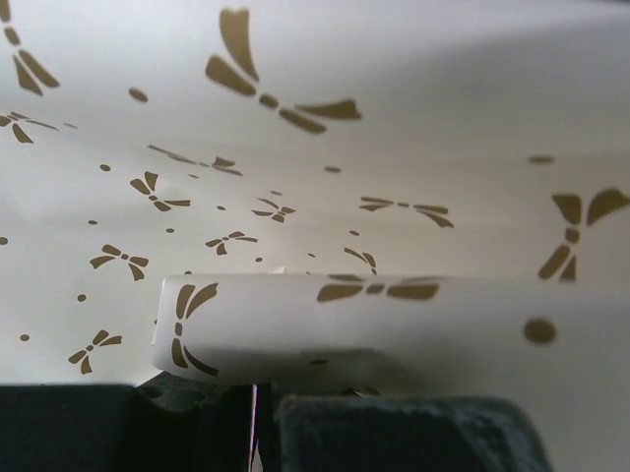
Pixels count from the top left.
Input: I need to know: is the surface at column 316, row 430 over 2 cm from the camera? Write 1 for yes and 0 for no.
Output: 1
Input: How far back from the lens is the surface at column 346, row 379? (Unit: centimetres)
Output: The depth is 7.9 cm.
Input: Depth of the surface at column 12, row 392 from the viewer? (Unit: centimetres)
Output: It's 3.1 cm away.
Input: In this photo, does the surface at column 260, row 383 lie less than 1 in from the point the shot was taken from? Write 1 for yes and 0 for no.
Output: 0
